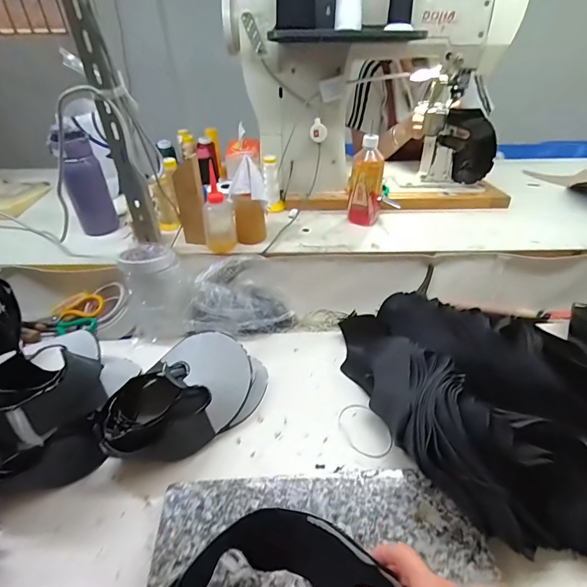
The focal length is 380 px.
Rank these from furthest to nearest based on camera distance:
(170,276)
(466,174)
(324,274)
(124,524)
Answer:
(466,174) > (324,274) > (170,276) > (124,524)

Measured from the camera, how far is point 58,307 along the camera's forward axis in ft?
2.600

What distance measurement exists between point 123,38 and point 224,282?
194.6 centimetres

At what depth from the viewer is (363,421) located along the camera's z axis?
1.886 feet

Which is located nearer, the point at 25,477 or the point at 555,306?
the point at 25,477

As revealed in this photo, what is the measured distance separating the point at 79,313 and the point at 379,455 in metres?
0.629

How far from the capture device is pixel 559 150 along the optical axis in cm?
167.9

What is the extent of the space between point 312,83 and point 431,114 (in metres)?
0.310

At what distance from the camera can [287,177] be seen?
945mm

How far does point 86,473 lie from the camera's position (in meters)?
0.515

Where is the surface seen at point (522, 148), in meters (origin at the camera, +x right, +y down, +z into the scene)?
(1.066, -0.670, 1.777)

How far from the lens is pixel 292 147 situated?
0.908 m

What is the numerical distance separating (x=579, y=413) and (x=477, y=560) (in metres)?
0.235

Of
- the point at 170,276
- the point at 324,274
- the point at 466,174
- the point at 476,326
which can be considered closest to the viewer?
the point at 476,326

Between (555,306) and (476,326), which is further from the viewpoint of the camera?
(555,306)

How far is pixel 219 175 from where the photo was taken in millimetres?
1102

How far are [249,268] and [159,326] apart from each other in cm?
20.0

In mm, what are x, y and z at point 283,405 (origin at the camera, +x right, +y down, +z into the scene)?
(-15, 179, 603)

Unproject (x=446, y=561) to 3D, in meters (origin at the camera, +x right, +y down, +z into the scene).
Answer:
(0.168, 0.295, 0.407)

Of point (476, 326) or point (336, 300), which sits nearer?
point (476, 326)

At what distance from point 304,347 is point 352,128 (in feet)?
2.782

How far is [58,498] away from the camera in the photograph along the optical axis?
488 millimetres

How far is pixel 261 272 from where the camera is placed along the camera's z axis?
29.36 inches
